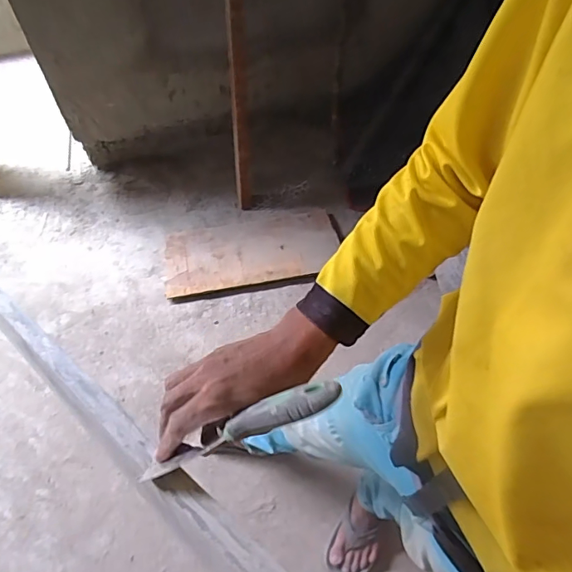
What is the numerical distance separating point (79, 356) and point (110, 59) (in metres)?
0.857

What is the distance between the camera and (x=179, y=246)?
1452 mm

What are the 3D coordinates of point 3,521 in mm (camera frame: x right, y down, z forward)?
(-683, 562, 1112)

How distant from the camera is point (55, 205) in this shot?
1.485 metres

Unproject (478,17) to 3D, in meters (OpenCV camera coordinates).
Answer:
(0.541, -0.767, 1.299)

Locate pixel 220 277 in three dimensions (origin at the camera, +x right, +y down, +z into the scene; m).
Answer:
(-0.205, -0.030, 1.401)

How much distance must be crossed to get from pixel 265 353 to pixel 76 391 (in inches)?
9.78

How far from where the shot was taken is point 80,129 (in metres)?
1.387

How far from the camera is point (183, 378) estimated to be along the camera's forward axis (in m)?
0.406

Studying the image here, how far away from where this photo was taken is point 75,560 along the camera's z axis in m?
1.092

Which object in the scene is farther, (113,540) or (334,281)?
(113,540)

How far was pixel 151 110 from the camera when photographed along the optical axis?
4.814 feet

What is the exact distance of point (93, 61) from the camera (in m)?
1.229

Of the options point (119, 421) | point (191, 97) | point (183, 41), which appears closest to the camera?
point (119, 421)

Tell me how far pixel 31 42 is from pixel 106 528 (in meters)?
1.215

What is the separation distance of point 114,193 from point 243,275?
0.548 m

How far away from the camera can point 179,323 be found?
1.365m

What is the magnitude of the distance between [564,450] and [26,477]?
1258 mm

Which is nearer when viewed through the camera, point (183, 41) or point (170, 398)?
point (170, 398)

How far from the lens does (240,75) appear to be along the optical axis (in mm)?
1347

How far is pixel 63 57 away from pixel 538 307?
1.334 metres

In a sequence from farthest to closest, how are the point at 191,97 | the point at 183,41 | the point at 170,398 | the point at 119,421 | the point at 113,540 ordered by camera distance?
the point at 191,97
the point at 183,41
the point at 113,540
the point at 119,421
the point at 170,398

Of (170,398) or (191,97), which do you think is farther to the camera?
(191,97)
